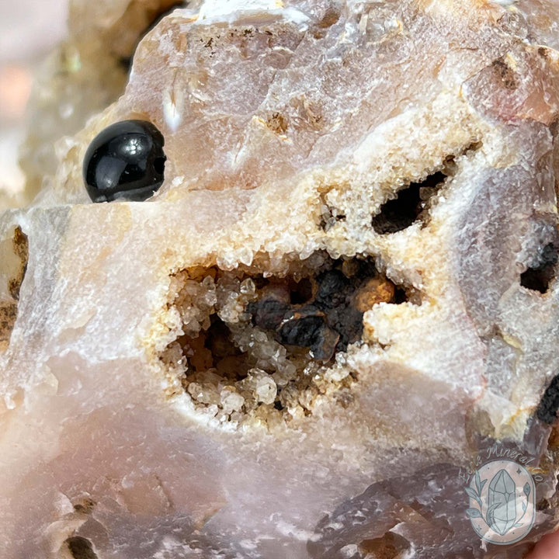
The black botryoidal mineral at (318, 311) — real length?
1.1 cm
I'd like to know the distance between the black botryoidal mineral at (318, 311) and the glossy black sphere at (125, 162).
2.1 cm
